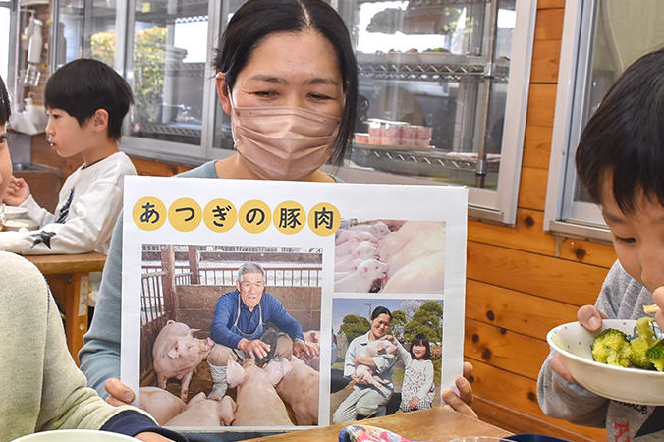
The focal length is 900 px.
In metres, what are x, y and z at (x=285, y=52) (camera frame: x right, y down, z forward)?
(-0.09, -0.32, 1.71)

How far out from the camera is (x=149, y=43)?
6.23 meters

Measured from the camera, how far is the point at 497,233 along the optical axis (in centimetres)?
358

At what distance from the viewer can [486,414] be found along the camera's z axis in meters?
3.63

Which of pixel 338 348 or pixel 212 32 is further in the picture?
pixel 212 32

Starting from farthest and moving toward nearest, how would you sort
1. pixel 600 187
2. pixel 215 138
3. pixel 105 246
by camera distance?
pixel 215 138, pixel 105 246, pixel 600 187

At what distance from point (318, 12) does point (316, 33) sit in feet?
0.19

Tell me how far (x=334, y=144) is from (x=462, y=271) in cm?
47

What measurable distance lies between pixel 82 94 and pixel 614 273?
8.60ft

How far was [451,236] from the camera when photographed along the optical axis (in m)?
1.46

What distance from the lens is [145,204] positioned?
1.33 m

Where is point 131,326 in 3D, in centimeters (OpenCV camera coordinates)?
(-30, 16, 132)

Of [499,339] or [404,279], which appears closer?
[404,279]

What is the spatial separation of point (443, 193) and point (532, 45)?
2081mm

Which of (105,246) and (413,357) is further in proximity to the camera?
(105,246)

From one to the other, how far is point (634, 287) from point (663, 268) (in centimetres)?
32

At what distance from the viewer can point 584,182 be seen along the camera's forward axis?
4.04ft

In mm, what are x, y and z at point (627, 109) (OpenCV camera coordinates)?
(365, -137, 1170)

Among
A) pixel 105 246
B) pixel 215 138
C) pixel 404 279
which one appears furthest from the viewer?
pixel 215 138

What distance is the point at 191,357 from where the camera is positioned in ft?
4.39

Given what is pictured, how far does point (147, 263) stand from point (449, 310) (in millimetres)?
479

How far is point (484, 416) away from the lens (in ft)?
12.0

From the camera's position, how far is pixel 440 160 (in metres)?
3.83
